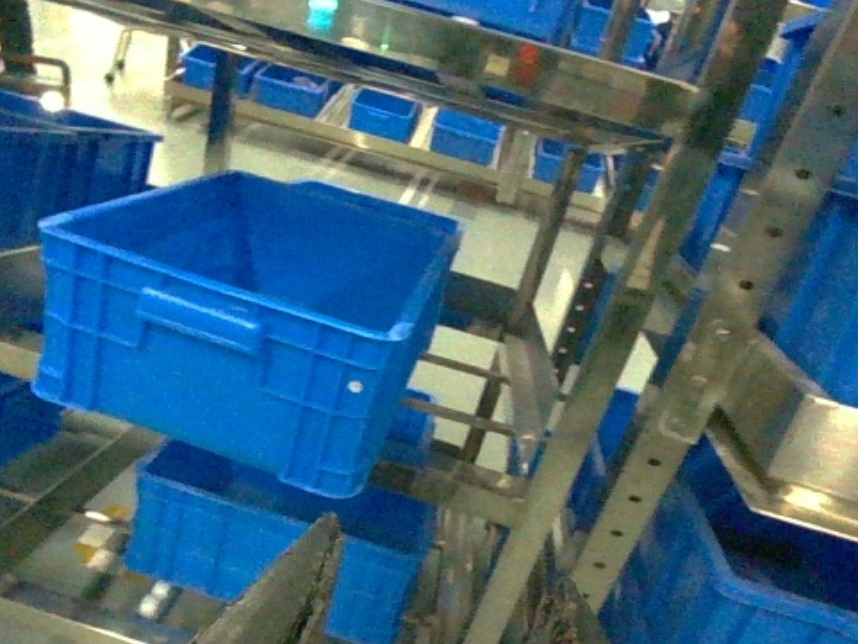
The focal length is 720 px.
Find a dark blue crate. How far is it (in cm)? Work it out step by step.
Location: (214, 520)
Opposite edges: (138, 492), (415, 581)
Span in pixels = √((415 - 138)² + (581 - 492)²) = 291 px
True span ≈ 40.2 cm
Distance from the camera = focal length · true span / span in pixels = 720 · 40.2 / 291 = 99.5 cm
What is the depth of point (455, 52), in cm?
54.3
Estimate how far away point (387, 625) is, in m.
1.019
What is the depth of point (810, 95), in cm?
54.8
